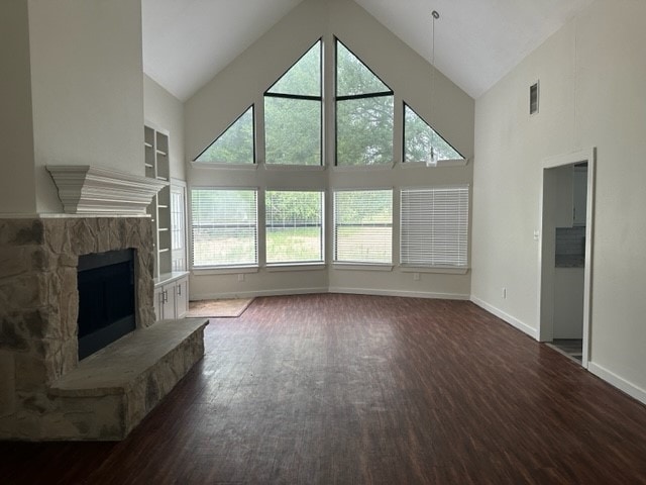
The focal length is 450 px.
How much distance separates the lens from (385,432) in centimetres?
301

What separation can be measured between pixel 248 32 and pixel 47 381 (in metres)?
6.11

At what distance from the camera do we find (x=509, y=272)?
605cm

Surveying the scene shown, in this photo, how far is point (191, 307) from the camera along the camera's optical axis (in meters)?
7.06

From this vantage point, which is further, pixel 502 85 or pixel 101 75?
pixel 502 85

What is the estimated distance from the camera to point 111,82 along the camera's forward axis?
3920 millimetres

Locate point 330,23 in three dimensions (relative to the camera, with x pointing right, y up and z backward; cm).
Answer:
(13, 384, -797)

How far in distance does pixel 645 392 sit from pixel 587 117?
2424 mm

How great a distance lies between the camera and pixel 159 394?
3.49 m

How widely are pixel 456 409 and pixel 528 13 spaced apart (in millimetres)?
4112

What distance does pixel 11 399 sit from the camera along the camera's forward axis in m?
2.88

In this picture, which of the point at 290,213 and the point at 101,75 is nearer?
the point at 101,75

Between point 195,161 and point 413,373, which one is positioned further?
point 195,161

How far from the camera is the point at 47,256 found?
2895 mm

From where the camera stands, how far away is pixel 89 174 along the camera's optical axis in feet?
10.3

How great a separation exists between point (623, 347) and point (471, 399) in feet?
4.38

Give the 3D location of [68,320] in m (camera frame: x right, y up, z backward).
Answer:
(-1.73, -0.53, -3.08)

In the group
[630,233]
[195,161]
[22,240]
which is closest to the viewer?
[22,240]

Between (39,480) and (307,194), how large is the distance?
6.26 metres

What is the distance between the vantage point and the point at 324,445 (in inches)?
112

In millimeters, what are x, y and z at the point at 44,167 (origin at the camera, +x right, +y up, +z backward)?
(-1831, 495, -2986)

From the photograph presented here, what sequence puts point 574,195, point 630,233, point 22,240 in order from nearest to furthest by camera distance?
point 22,240 → point 630,233 → point 574,195

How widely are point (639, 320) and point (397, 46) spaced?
19.2 feet
